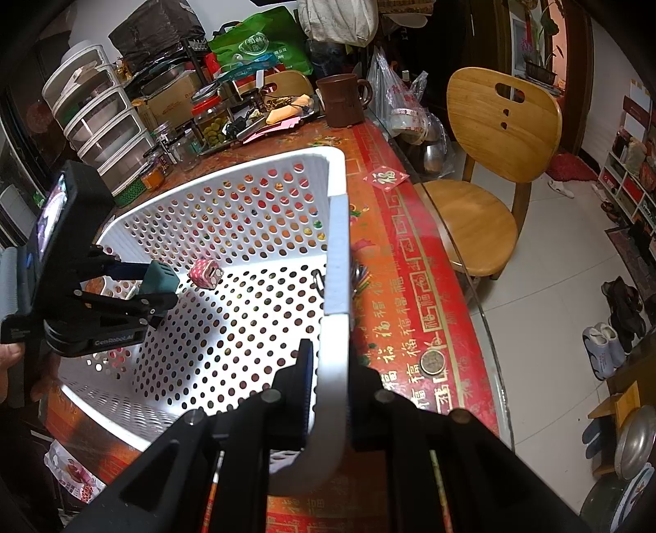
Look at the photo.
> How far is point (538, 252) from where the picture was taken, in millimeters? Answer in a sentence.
I'd say 986 millimetres.
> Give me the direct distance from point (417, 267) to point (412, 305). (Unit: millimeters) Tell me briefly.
Somewhere around 45 millimetres.
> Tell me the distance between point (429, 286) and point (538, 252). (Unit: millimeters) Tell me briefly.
Roughly 1295 millimetres in a straight line.
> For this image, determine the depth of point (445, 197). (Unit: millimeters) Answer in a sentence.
It's 799 millimetres away.
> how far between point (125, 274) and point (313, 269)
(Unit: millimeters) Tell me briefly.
198 millimetres or so.
